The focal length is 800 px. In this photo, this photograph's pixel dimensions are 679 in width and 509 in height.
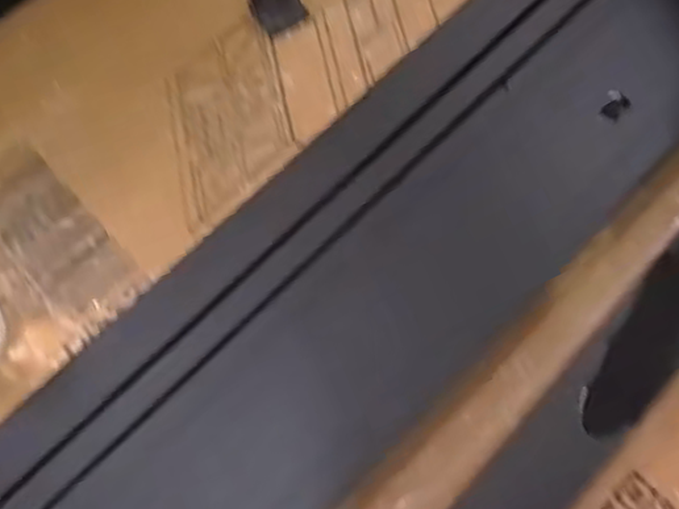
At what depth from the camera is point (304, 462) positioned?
357mm

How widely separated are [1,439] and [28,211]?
4.99 inches

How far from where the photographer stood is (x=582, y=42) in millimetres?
382

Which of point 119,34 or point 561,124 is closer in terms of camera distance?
point 561,124

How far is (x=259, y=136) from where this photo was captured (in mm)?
417

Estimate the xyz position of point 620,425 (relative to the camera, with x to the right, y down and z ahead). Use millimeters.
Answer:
(120, 73, 344)

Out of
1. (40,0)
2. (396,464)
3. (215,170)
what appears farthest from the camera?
(40,0)

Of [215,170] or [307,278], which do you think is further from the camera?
[215,170]

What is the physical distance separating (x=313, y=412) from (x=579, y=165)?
0.171m

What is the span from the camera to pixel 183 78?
0.428 meters

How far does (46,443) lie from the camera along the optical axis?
0.343 metres

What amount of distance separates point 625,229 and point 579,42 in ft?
0.305

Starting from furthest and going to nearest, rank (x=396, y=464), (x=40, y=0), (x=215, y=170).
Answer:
(x=40, y=0), (x=215, y=170), (x=396, y=464)

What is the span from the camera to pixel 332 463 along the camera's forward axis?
358 millimetres

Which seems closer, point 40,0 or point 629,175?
point 629,175

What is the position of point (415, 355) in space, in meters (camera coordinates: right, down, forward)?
(0.034, 0.045, 0.363)

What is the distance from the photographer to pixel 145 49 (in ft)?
1.427

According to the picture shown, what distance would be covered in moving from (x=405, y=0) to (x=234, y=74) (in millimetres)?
102

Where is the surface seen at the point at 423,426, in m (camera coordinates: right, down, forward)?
(0.037, 0.076, 0.360)

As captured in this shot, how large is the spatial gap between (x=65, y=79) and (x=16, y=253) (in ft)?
0.324

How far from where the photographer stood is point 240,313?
0.358 metres

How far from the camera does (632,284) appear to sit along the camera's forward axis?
1.195 ft

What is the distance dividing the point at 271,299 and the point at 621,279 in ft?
0.526
